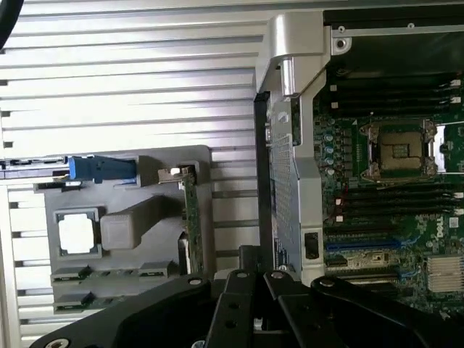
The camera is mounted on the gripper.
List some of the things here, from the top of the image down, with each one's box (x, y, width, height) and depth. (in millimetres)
- green motherboard: [314, 73, 150, 244]; 355 mm
- green motherboard: [182, 172, 22, 101]; 306 mm
- gray plastic block: [101, 196, 62, 54]; 232 mm

